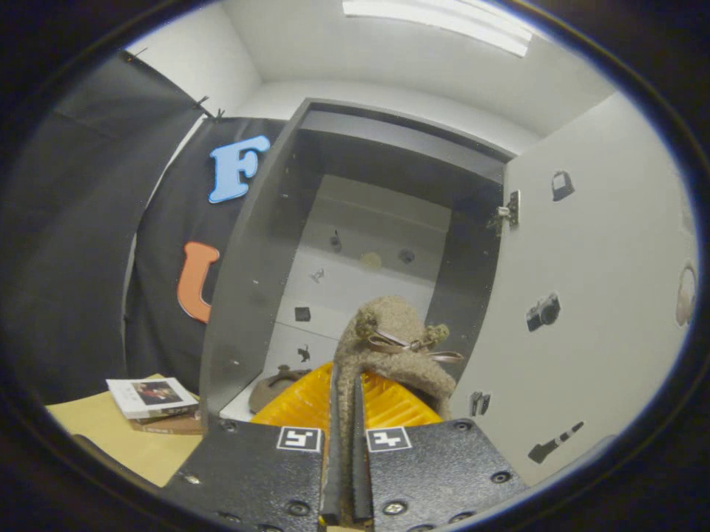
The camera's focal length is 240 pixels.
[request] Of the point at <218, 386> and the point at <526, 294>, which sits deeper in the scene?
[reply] The point at <218, 386>.
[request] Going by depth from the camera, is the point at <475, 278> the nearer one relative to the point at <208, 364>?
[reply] No.
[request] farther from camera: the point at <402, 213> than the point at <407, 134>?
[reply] Yes.
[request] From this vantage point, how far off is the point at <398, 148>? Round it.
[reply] 37 centimetres.
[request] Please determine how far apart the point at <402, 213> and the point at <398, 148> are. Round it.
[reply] 24 centimetres.
